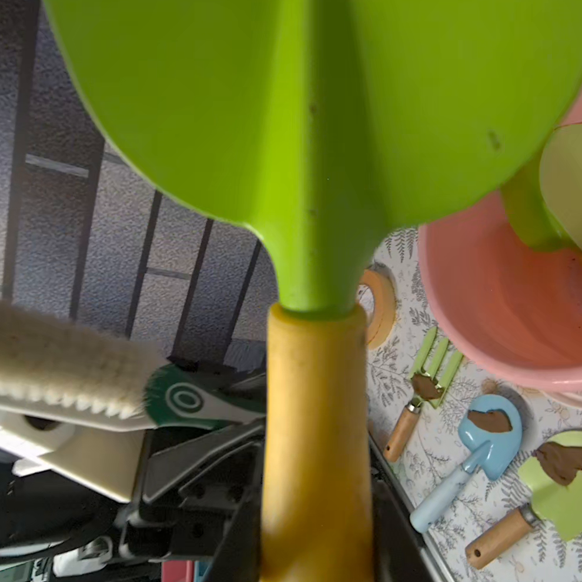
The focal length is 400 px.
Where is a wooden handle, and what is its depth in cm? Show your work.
Position in the image: (505, 533)
Opposite edges: (468, 561), (525, 518)
Size in pixels = √((525 - 468)² + (561 - 518)²) = 71 px
True size ≈ 7.6 cm
Depth = focal length × true size / size in pixels = 400 × 7.6 / 71 = 42.8 cm
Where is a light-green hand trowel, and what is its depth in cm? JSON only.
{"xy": [325, 80], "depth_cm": 5.5}
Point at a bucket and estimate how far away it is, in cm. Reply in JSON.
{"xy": [521, 307], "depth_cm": 36.2}
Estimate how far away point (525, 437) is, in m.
0.419
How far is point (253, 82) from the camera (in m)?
0.059
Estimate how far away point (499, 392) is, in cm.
44.9
